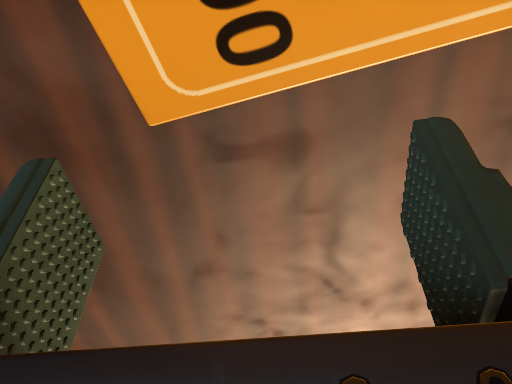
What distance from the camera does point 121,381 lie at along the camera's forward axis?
0.064 meters

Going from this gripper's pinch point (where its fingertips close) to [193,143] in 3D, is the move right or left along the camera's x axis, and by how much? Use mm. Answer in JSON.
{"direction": "left", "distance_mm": 19}

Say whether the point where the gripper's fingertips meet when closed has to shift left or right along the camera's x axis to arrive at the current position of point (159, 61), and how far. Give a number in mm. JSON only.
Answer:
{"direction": "left", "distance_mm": 26}

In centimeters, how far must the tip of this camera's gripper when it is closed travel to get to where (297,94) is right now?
4.6

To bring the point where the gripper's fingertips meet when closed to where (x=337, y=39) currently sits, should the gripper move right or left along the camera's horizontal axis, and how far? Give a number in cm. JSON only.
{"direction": "right", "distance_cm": 3.0}

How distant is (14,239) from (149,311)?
0.514 ft

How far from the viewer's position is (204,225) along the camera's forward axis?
7.92 inches

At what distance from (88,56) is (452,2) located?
0.376 feet

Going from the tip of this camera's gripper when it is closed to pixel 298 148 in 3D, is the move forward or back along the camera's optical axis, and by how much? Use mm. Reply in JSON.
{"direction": "forward", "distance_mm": 41}

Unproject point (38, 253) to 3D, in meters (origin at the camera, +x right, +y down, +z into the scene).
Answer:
(-0.053, 0.015, 0.109)

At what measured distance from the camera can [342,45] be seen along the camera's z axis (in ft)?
0.463

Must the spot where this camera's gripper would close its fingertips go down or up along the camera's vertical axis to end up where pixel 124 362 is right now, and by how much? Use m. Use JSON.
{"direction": "down", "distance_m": 0.026}

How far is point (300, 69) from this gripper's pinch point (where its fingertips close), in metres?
0.047

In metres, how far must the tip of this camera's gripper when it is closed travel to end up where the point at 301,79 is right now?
0.046

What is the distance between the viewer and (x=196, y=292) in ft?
0.773

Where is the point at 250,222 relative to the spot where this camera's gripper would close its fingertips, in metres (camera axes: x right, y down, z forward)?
(0.002, 0.014, 0.069)

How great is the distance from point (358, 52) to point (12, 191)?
108mm

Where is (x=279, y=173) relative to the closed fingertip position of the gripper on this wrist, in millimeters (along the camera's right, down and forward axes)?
(14, -7, 49)

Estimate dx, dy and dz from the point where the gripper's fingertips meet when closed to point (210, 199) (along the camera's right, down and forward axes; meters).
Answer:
(-0.014, 0.004, 0.059)

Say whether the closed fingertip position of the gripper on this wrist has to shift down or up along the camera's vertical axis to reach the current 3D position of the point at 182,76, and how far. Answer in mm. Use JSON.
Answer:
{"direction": "up", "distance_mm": 38}
